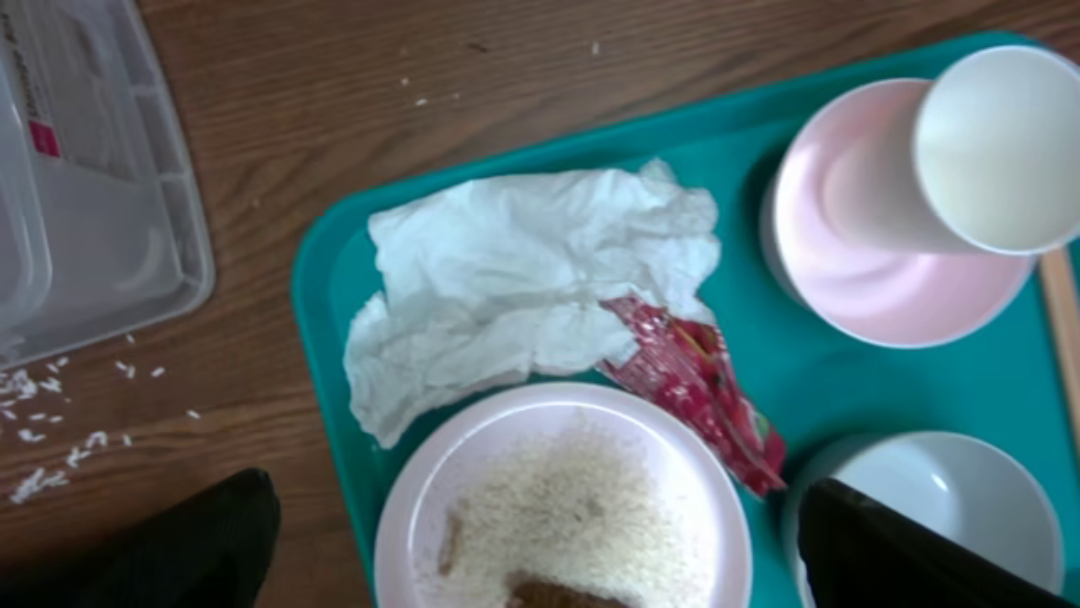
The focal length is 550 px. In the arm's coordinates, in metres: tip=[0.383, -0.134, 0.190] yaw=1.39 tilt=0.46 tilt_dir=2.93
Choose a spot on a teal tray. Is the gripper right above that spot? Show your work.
Teal tray: pixel (834, 387)
Where the gripper would land: (534, 375)
Error right in the picture ≈ 0.159 m
Error up in the picture ≈ -0.006 m
Picture right, in the arm's axes = (cos(yaw), sin(yaw)) = (cos(1.39), sin(1.39)) = (0.180, 0.984)
Picture up, in the arm's axes = (-sin(yaw), cos(yaw)) = (-0.984, 0.180)
Move = error right × picture right + error up × picture up = 0.159 × (0.180, 0.984) + (-0.006) × (-0.984, 0.180) = (0.035, 0.155) m
New position = tip + move = (0.383, -0.134) + (0.035, 0.155) = (0.418, 0.021) m
Distance to move = √(0.035² + 0.155²) = 0.159 m
Lined up (within 0.02 m)? 0.159 ≥ 0.02, so no
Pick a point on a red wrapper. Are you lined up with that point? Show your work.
Red wrapper: pixel (677, 372)
Where the gripper would land: (534, 375)
Error right in the picture ≈ 0.070 m
Error up in the picture ≈ 0.004 m
Picture right, in the arm's axes = (cos(yaw), sin(yaw)) = (cos(1.39), sin(1.39)) = (0.180, 0.984)
Picture up, in the arm's axes = (-sin(yaw), cos(yaw)) = (-0.984, 0.180)
Move = error right × picture right + error up × picture up = 0.070 × (0.180, 0.984) + 0.004 × (-0.984, 0.180) = (0.009, 0.070) m
New position = tip + move = (0.383, -0.134) + (0.009, 0.070) = (0.392, -0.064) m
Distance to move = √(0.009² + 0.070²) = 0.071 m
Lined up (within 0.02 m)? 0.071 ≥ 0.02, so no
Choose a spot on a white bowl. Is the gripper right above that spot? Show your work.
White bowl: pixel (942, 478)
Where the gripper would land: (534, 375)
Error right in the picture ≈ 0.212 m
Error up in the picture ≈ -0.052 m
Picture right, in the arm's axes = (cos(yaw), sin(yaw)) = (cos(1.39), sin(1.39)) = (0.180, 0.984)
Picture up, in the arm's axes = (-sin(yaw), cos(yaw)) = (-0.984, 0.180)
Move = error right × picture right + error up × picture up = 0.212 × (0.180, 0.984) + (-0.052) × (-0.984, 0.180) = (0.089, 0.199) m
New position = tip + move = (0.383, -0.134) + (0.089, 0.199) = (0.472, 0.065) m
Distance to move = √(0.089² + 0.199²) = 0.218 m
Lined up (within 0.02 m)? 0.218 ≥ 0.02, so no
